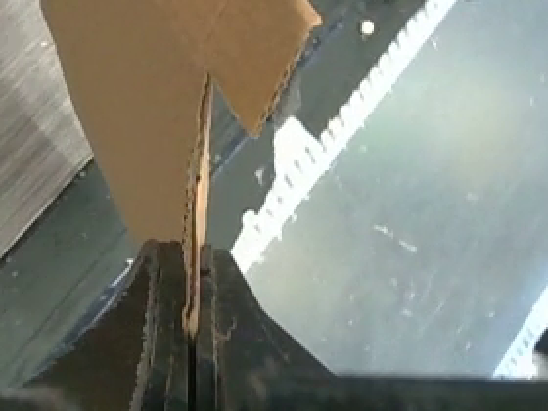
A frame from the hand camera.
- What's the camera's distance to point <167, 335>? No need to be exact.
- Close to 0.09 m.
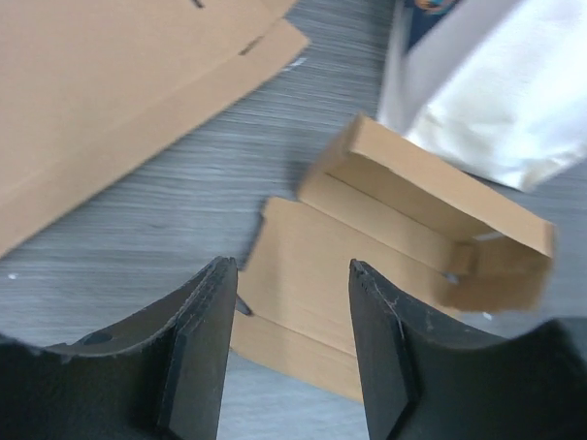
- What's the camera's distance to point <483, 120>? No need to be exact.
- Close to 0.25 m.
